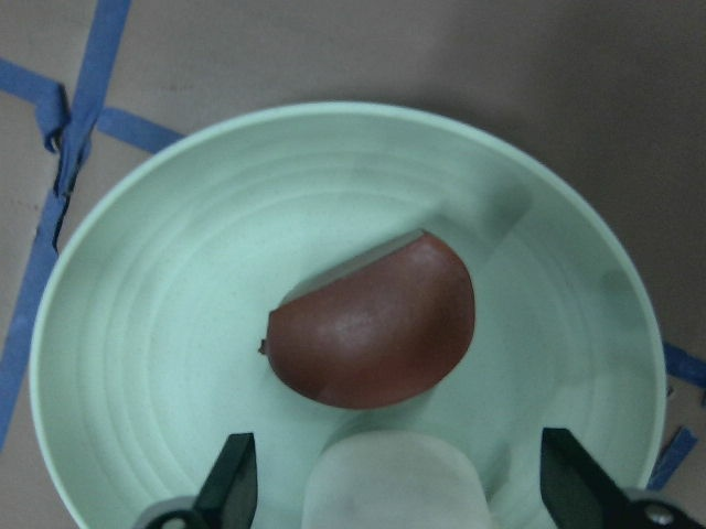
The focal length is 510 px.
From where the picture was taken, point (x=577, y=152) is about 6.3 inches away.
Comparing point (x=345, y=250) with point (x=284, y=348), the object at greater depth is point (x=345, y=250).
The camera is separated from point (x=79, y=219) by 6.7 inches.
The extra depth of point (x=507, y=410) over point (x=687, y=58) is 1.1 inches.
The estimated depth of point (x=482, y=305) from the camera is 6.6 inches.
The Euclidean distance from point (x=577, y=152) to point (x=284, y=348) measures 4.2 inches.
